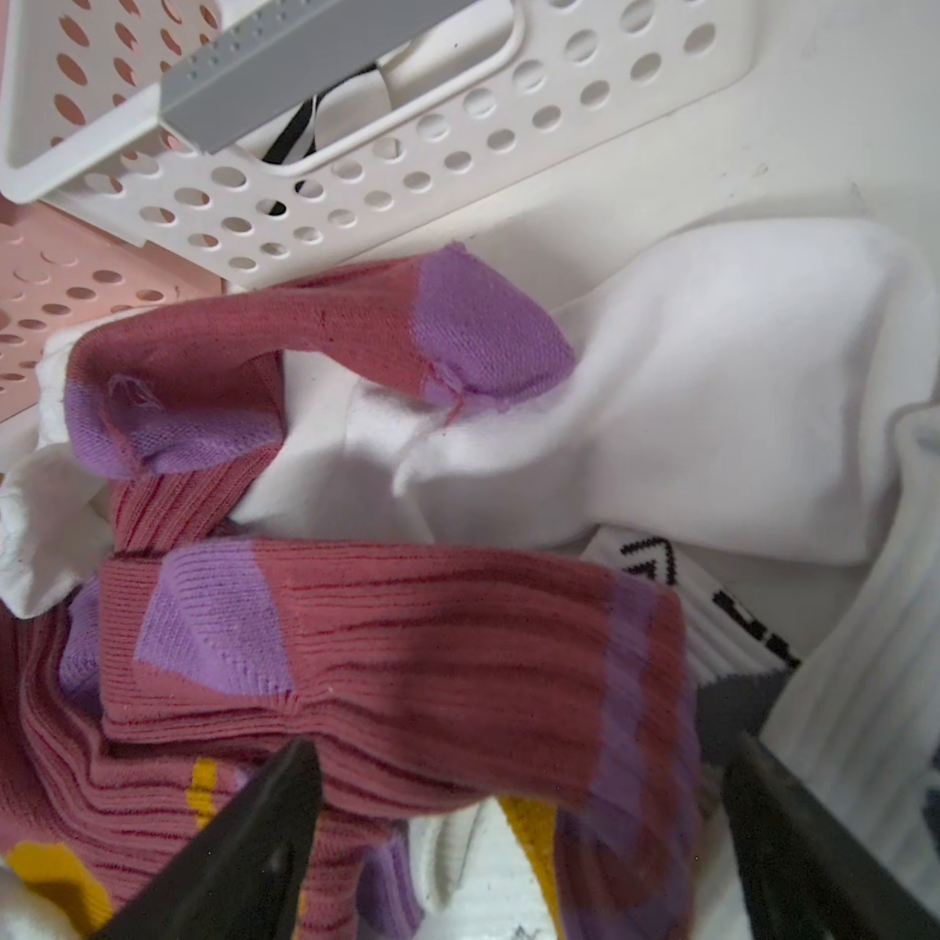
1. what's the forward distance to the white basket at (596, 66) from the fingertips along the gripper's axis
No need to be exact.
around 0.11 m
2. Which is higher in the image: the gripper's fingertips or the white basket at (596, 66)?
the white basket at (596, 66)
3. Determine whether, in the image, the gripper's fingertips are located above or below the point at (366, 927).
above
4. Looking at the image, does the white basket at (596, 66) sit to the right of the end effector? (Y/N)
Y
